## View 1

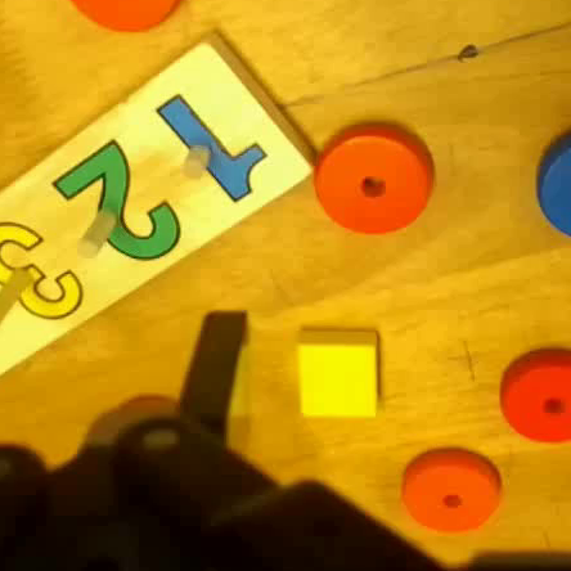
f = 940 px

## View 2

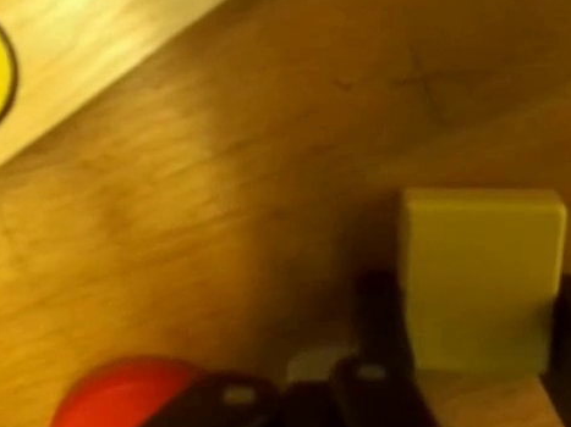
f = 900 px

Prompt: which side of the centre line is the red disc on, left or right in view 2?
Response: left

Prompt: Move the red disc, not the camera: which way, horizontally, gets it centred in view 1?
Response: left

